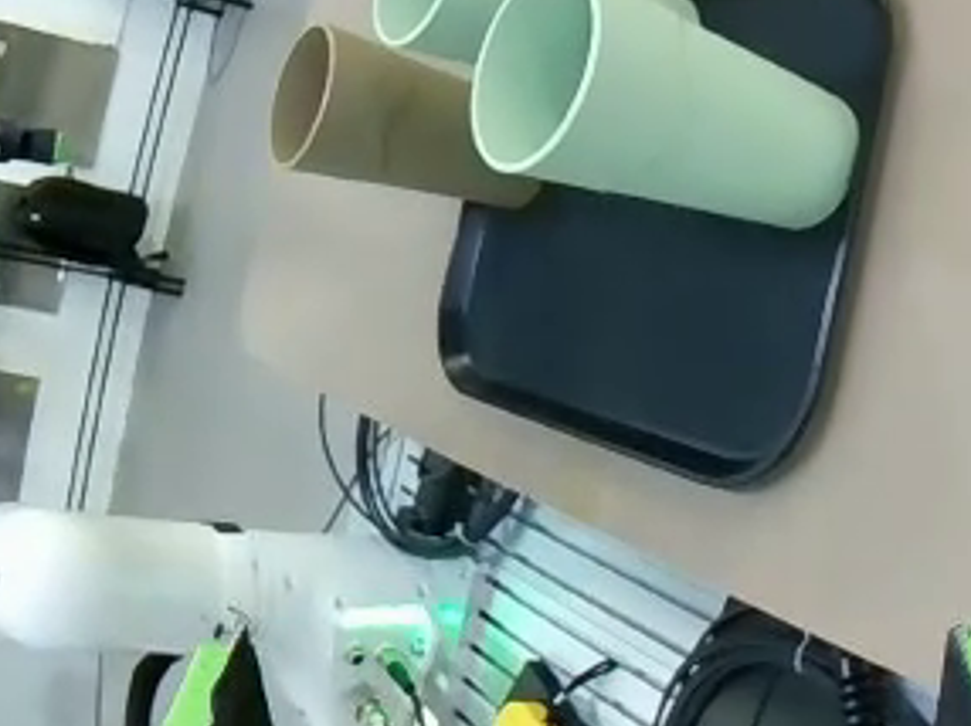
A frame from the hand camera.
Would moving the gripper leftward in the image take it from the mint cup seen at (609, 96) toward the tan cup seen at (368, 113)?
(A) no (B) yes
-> B
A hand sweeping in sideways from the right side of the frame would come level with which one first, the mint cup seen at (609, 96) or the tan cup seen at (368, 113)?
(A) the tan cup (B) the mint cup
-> B
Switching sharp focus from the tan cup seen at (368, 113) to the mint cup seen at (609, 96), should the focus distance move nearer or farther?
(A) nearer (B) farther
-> A
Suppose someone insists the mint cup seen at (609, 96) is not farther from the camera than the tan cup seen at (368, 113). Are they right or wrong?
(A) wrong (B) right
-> B
